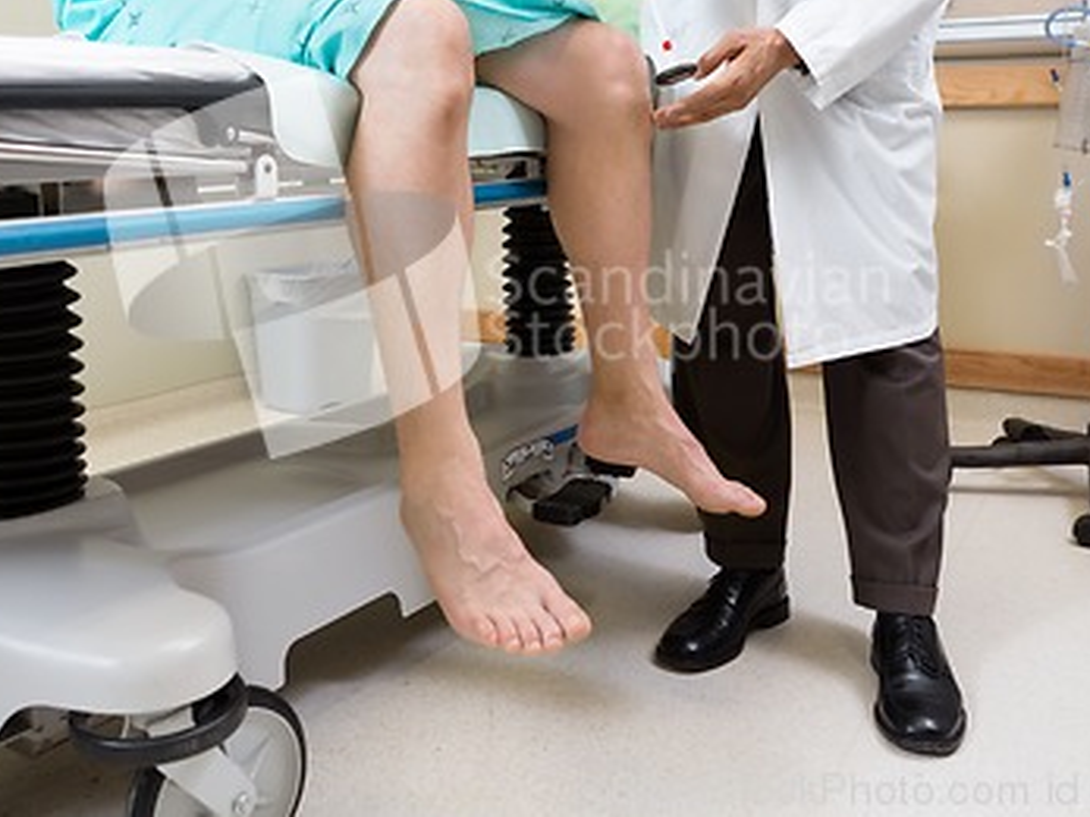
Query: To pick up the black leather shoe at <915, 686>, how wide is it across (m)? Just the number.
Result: 0.09
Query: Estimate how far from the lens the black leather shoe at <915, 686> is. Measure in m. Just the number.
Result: 1.83
